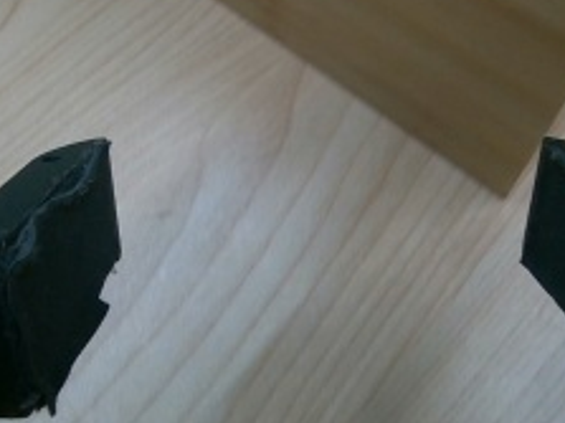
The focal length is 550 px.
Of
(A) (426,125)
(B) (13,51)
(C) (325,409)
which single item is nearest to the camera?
(C) (325,409)

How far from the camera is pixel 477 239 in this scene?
145 millimetres

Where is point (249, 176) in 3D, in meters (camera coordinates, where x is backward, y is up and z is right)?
(-0.158, 0.010, -0.009)

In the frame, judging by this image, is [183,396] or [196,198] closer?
[183,396]

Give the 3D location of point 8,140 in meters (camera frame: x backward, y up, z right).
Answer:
(-0.170, 0.022, -0.085)

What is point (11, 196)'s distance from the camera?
80 millimetres

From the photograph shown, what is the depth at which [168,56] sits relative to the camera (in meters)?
0.180

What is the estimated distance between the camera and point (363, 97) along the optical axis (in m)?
0.163

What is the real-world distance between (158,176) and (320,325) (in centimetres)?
6.4

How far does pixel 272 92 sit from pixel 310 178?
0.033 metres

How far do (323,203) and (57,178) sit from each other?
3.19 inches

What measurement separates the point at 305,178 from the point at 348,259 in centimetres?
2.7

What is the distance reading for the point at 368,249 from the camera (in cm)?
14.6

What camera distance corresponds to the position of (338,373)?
13.3cm

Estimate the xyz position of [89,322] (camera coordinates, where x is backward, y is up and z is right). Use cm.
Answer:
(-9.3, -1.9, -3.2)

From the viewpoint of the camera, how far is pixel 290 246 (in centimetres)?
14.8

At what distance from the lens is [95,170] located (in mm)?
95

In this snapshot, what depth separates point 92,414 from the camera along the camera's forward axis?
0.437ft

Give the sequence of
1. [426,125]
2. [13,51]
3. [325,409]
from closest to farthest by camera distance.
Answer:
[325,409] < [426,125] < [13,51]

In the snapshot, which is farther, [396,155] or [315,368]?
[396,155]

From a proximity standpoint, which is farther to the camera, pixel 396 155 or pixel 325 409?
pixel 396 155

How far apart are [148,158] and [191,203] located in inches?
0.84

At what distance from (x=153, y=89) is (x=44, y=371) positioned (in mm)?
114
